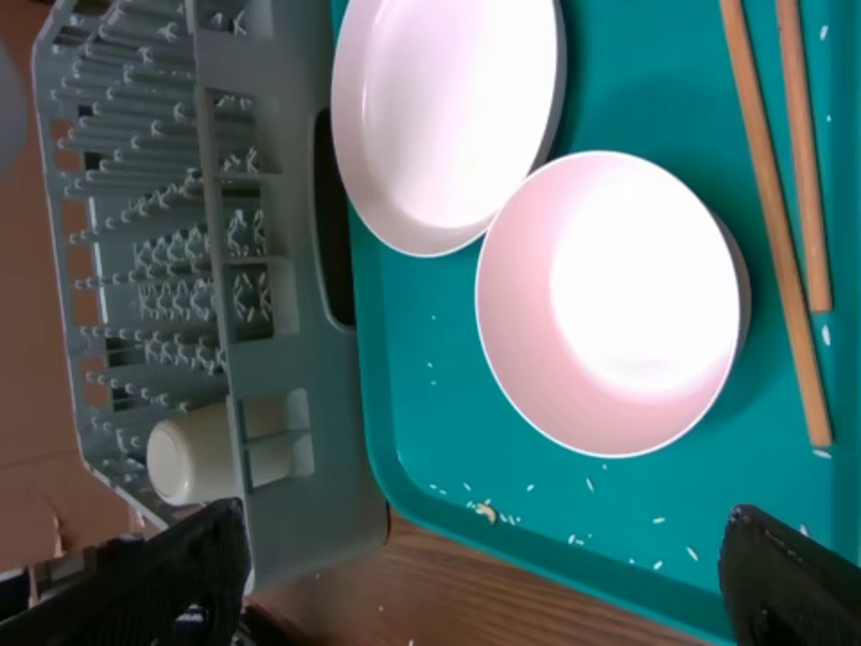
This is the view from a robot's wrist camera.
| the thin wooden chopstick @ (x=786, y=271) camera range (centimeters) | 22 |
| sideways offset of the thin wooden chopstick @ (x=786, y=271) from fingertips (centimeters; positive means right) | 11 |
| required lateral move for the teal tray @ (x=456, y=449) | left |
| forward reach from the jaw tips to the teal tray (centimeters) | 22 |
